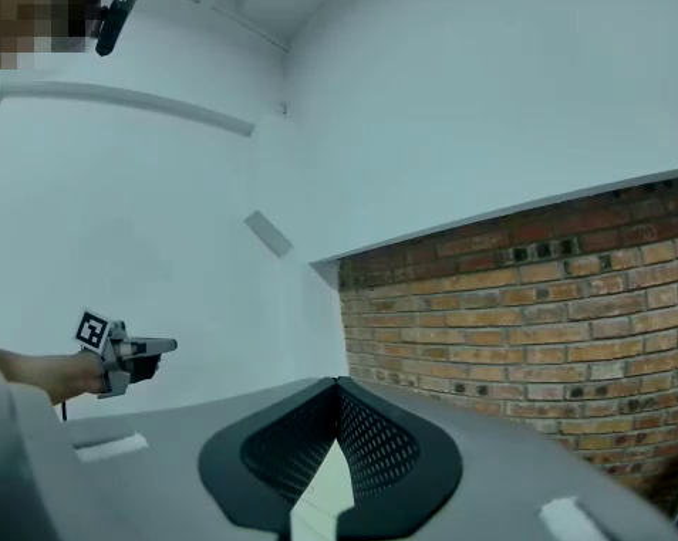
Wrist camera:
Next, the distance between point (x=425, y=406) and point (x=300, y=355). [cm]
53.9 cm
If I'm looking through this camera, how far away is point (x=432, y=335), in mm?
679 mm
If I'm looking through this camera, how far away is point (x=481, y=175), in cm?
44.1 cm
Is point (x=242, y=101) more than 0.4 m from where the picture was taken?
yes
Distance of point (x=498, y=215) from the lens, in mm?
472 mm
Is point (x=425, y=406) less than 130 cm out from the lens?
yes
